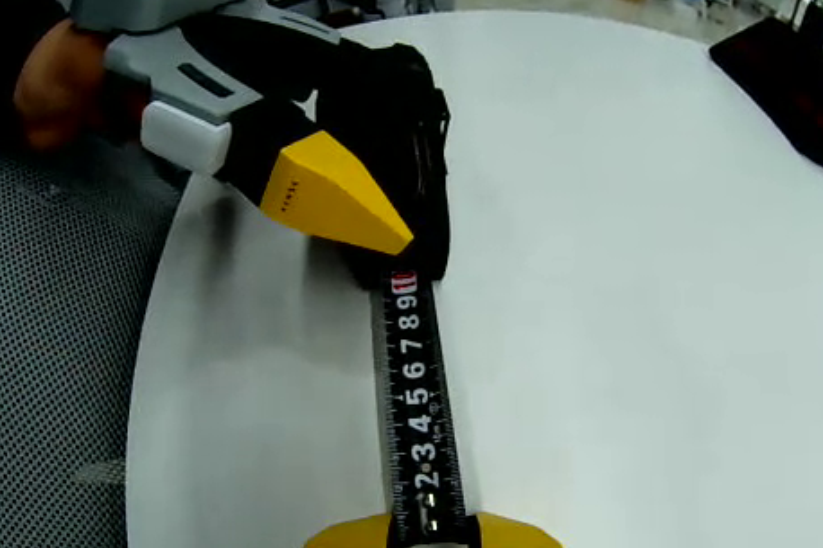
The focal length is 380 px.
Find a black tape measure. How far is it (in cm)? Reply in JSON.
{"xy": [426, 502], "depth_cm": 10.8}
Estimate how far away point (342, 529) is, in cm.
8.7
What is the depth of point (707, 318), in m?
0.152
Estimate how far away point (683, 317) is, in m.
0.153
